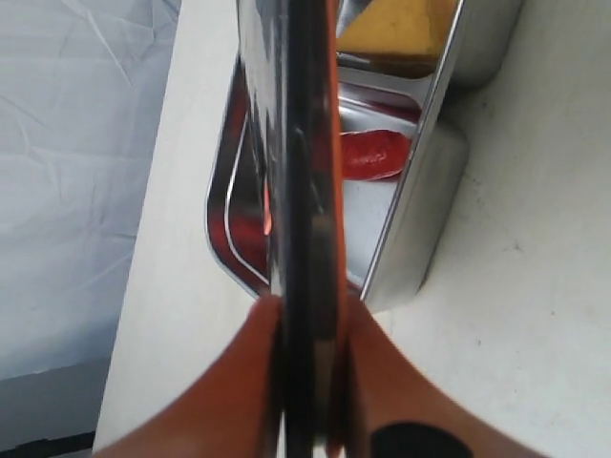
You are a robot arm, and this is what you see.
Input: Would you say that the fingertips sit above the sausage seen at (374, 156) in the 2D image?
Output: no
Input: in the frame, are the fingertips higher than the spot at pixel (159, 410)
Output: yes
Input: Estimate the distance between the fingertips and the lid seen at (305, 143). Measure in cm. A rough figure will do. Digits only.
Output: 6
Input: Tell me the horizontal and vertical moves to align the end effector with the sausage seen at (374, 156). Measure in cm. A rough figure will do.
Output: 4 to the right, then 1 up
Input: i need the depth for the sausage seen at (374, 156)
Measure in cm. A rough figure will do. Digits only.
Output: 26
